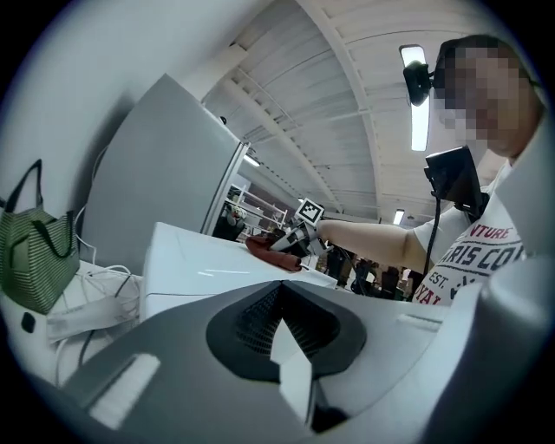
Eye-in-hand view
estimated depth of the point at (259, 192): 4.32 meters.
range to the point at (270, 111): 1.83 meters.
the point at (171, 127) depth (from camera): 0.36 meters.
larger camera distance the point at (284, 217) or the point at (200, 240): The point at (284, 217).
